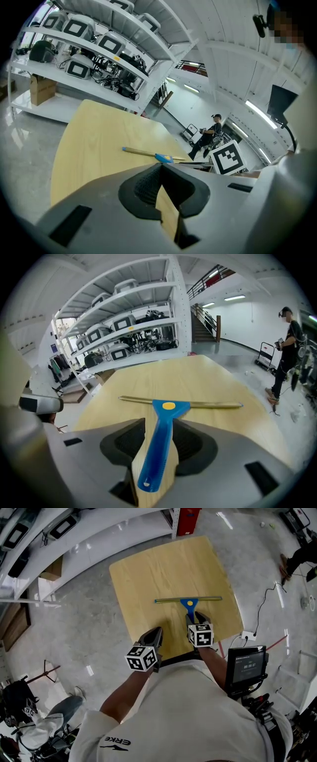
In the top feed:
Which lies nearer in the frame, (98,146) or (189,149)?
(98,146)

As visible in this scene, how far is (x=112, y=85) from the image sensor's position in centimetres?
83.8

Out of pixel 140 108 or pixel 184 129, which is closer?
pixel 140 108

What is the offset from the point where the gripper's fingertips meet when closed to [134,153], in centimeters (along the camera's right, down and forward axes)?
(-9.5, 3.8, 13.6)

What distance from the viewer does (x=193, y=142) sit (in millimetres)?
3837

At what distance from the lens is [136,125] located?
40.3 cm

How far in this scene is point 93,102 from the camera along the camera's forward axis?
302 mm

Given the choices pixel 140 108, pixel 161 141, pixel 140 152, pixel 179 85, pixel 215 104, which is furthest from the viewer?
pixel 179 85

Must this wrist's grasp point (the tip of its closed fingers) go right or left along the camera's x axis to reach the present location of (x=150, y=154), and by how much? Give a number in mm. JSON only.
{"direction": "left", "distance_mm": 42}

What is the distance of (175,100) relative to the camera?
519.4 cm

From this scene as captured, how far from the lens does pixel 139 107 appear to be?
3.605 ft

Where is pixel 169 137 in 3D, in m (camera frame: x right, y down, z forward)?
(0.079, 0.080, 0.551)

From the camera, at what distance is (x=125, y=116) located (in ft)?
1.361

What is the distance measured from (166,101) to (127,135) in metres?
4.283

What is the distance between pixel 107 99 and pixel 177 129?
3.703m

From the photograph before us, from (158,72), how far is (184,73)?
394.5 cm

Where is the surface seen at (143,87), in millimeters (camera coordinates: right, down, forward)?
(-285, -725, 1255)

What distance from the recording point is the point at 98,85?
28.35 inches

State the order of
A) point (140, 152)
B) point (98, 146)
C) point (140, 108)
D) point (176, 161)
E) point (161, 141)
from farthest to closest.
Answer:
point (140, 108) → point (161, 141) → point (176, 161) → point (140, 152) → point (98, 146)

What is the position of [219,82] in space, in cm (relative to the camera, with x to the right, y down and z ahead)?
(241.7, -179.1, 224.3)

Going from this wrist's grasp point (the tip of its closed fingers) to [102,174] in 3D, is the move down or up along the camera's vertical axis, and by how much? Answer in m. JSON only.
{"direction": "down", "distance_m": 0.054}

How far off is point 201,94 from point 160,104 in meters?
2.674

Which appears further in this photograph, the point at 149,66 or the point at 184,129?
the point at 184,129

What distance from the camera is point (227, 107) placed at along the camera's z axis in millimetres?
3156

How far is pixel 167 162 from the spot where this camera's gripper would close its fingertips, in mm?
187

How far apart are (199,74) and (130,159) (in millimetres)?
5008

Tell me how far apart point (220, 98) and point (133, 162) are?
4.667 m
